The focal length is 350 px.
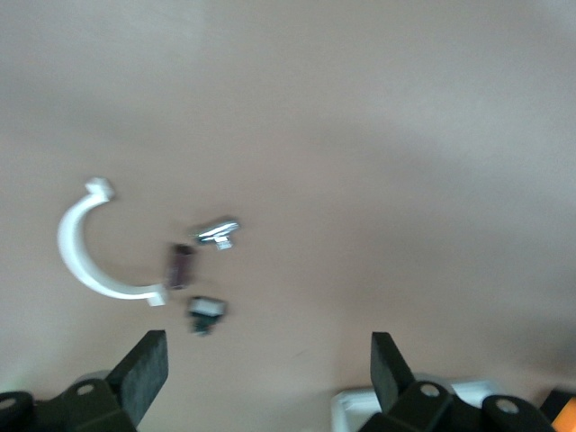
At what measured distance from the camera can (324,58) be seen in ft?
1.366

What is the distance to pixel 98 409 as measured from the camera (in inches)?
3.72

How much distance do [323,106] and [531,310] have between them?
1.593 ft

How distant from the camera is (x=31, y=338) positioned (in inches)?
21.86

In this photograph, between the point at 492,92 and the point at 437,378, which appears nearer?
the point at 492,92

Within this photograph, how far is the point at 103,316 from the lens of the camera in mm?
545

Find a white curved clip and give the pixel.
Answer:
(83,256)

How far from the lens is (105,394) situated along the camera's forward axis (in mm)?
102

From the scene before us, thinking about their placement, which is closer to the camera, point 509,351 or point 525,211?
point 525,211

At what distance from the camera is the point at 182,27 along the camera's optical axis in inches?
15.64

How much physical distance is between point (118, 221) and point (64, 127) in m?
0.137

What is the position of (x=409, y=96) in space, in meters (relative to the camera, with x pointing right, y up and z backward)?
(0.150, 0.155, -0.437)

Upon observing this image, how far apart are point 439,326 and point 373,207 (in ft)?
0.828

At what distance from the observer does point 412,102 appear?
43.9cm

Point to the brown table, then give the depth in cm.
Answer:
(386, 143), 45.8 cm

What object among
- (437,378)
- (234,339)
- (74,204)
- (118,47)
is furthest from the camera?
(437,378)

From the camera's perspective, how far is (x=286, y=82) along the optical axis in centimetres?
42.5

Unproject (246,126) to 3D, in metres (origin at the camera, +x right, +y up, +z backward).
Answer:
(-0.057, 0.119, -0.443)

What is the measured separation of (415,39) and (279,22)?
16.2 centimetres
